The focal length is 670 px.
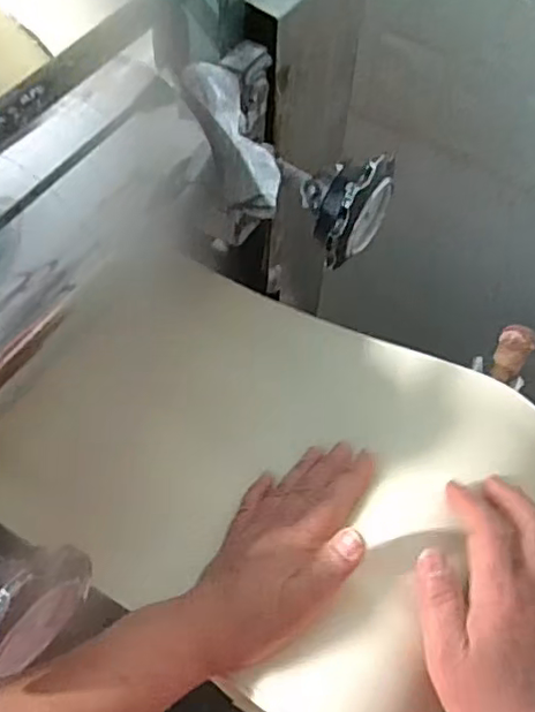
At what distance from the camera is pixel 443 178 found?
77.5 cm

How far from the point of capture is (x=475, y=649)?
0.345m

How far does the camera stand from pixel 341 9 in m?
0.471

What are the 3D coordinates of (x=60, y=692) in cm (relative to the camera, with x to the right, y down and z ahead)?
(-10.0, 16.2, 31.2)

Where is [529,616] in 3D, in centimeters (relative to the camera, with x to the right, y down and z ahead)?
(14.4, 14.4, 35.7)

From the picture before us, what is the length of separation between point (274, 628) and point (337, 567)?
48mm

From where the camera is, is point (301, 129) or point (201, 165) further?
point (301, 129)

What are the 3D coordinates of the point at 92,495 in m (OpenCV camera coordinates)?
(-0.122, 0.098, 0.462)

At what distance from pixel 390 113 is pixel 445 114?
0.203 feet

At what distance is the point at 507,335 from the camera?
0.570 metres

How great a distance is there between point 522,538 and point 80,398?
0.311m

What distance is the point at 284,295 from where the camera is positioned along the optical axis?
679 mm

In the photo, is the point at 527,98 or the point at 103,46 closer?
the point at 103,46

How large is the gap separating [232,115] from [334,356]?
186mm

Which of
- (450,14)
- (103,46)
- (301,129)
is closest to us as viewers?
(103,46)

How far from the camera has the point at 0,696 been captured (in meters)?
0.307

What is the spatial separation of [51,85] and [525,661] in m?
0.378

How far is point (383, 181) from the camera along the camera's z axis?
17.01 inches

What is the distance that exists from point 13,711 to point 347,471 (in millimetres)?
235

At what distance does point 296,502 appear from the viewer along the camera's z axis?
16.82 inches

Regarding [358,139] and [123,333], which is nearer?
[123,333]

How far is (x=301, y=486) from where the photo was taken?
0.441 m

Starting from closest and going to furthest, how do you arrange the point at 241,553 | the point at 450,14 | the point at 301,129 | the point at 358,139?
the point at 241,553 < the point at 301,129 < the point at 450,14 < the point at 358,139
